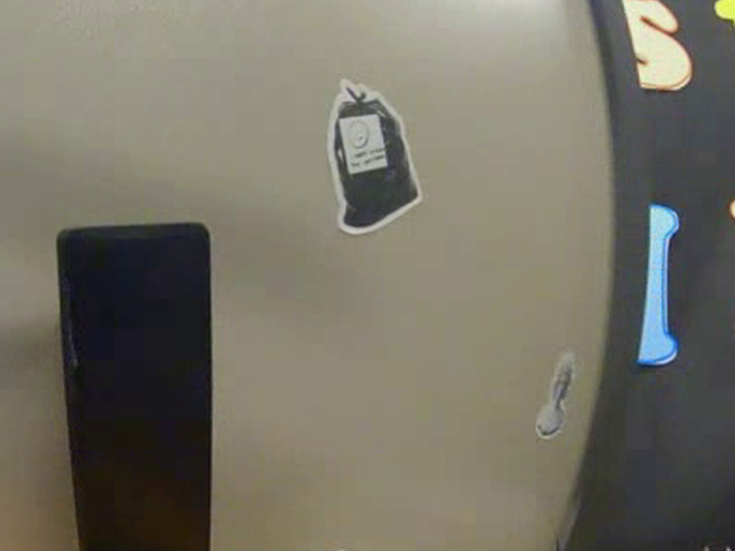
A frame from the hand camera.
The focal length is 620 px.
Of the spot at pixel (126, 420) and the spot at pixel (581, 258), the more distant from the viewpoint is the spot at pixel (581, 258).
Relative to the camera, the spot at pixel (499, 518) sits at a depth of 10.7 inches.
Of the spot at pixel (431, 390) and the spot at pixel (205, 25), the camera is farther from the spot at pixel (431, 390).
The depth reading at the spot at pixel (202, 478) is 4.5 inches.
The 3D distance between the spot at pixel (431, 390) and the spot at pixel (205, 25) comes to 6.2 inches.
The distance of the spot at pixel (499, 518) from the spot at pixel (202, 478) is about 8.1 inches.
